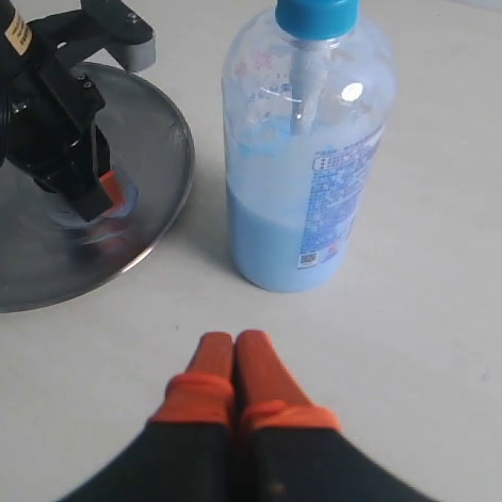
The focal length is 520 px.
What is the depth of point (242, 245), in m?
0.344
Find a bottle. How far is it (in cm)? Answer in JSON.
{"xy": [308, 80], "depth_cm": 23.8}
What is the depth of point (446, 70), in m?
0.499
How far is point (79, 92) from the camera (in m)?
0.312
